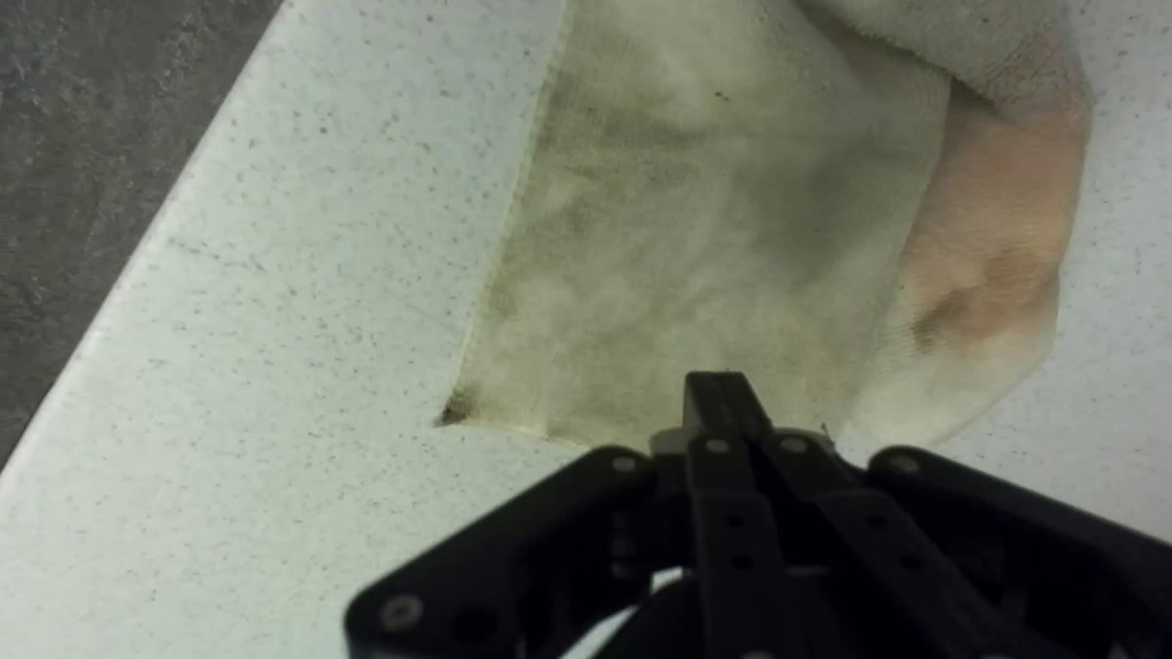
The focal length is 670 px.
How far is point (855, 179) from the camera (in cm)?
21.9
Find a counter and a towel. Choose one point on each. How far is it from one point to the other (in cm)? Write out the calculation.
Counter: pixel (302, 302), depth ≈ 22.1 cm
Towel: pixel (668, 257), depth ≈ 22.7 cm
Gap across the image ≈ 12.2 cm
Depth gap = 22.7 − 22.1 = 0.6 cm
Straight-line distance = √(gap across the image² + depth gap²) = √(12.2² + 0.6²) = 12.2 cm
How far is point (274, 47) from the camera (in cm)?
17.8
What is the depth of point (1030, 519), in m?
0.104
